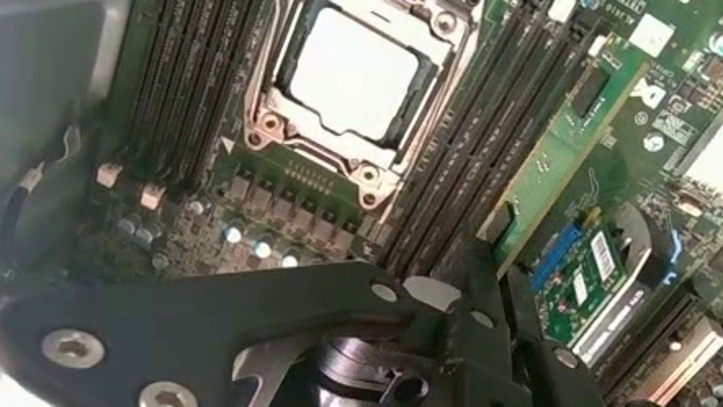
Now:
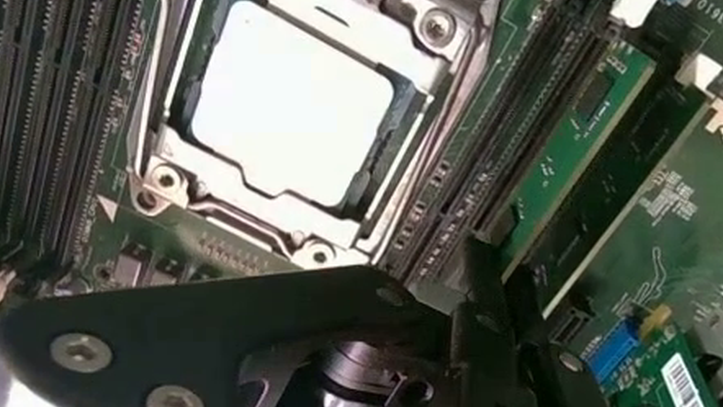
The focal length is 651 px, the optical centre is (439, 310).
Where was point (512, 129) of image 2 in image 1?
[493, 88]
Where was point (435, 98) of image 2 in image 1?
[444, 68]
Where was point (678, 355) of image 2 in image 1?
[600, 232]
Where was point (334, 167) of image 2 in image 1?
[379, 114]
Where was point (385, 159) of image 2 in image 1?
[411, 109]
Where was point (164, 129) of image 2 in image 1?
[271, 90]
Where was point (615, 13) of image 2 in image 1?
[550, 14]
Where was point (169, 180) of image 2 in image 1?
[272, 123]
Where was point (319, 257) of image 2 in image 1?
[368, 175]
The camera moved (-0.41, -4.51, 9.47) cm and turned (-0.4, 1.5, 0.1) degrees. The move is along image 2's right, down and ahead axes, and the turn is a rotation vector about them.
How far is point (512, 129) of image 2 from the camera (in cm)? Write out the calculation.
In image 1: (493, 88)
Lens distortion: small
With the camera's turn undone = (493, 88) rotated by (0.4, -1.5, -0.1) degrees = (476, 83)
Disparity in y = 83 - 129 = -46 px
Pixels from centre = 83 - 310 = -227 px
Depth = (focal length * move down - pixels from centre * move ahead) / disparity = (651 * (-4.51) - (-227) * 9.47) / (-46) = (-2936.01 - (-2149.69)) / (-46) = -786.32 / (-46) = 17.1 cm
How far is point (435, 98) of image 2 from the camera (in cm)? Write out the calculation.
In image 1: (444, 68)
Lens distortion: small
With the camera's turn undone = (444, 68) rotated by (0.4, -1.5, -0.1) degrees = (427, 63)
Disparity in y = 63 - 98 = -35 px
Pixels from centre = 63 - 310 = -247 px
Depth = (focal length * move down - pixels from centre * move ahead) / disparity = (651 * (-4.51) - (-247) * 9.47) / (-35) = (-2936.01 - (-2339.09)) / (-35) = -596.92 / (-35) = 17.1 cm
